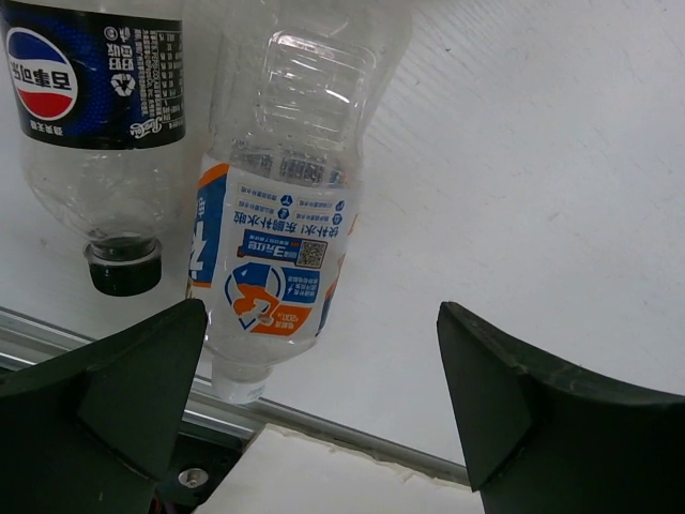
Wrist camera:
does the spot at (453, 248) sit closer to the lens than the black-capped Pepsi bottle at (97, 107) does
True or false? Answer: false
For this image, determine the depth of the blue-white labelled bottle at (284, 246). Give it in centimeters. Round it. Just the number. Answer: 16
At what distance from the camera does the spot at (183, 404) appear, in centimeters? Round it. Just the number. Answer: 13
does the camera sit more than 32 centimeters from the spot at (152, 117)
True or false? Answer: false
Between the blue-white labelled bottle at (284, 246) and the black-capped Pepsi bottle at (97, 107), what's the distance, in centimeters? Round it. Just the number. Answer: 8
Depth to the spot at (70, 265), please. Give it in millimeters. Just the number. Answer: 215
